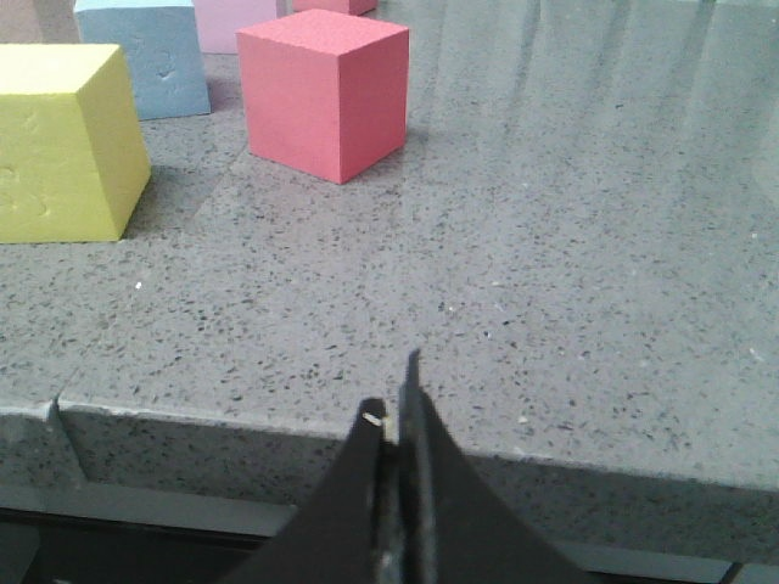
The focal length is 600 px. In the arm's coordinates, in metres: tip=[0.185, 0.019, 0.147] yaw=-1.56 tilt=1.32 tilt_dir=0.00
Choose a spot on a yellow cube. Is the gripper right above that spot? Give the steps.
Yellow cube: at (61, 139)
Where the gripper would land: (400, 564)
Gap right in the picture ≈ -0.120 m
Gap up in the picture ≈ 0.132 m
Picture right, in the arm's axes = (cos(yaw), sin(yaw)) = (cos(-1.56), sin(-1.56)) = (0.011, -1.000)
Picture up, in the arm's axes = (-sin(yaw), cos(yaw)) = (1.000, 0.011)
Move = gap right · picture right + gap up · picture up = -0.120 · (0.011, -1.000) + 0.132 · (1.000, 0.011) = (0.131, 0.121) m
Target = tip + move = (0.185, 0.019) + (0.131, 0.121) = (0.316, 0.140) m
Distance to move = √(0.131² + 0.121²) = 0.178 m
Lined up (within 0.02 m)? 0.178 ≥ 0.02, so no
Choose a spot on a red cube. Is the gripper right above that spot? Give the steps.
Red cube: at (323, 91)
Where the gripper would land: (400, 564)
Gap right in the picture ≈ -0.030 m
Gap up in the picture ≈ 0.192 m
Picture right, in the arm's axes = (cos(yaw), sin(yaw)) = (cos(-1.56), sin(-1.56)) = (0.011, -1.000)
Picture up, in the arm's axes = (-sin(yaw), cos(yaw)) = (1.000, 0.011)
Move = gap right · picture right + gap up · picture up = -0.030 · (0.011, -1.000) + 0.192 · (1.000, 0.011) = (0.192, 0.032) m
Target = tip + move = (0.185, 0.019) + (0.192, 0.032) = (0.377, 0.051) m
Distance to move = √(0.192² + 0.032²) = 0.195 m
Lined up (within 0.02 m)? 0.195 ≥ 0.02, so no
